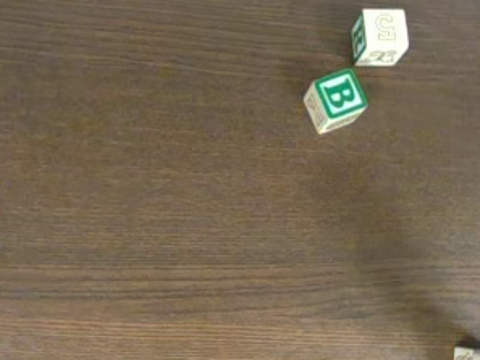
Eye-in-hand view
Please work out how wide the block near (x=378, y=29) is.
38 mm
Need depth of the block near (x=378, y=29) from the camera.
363 mm
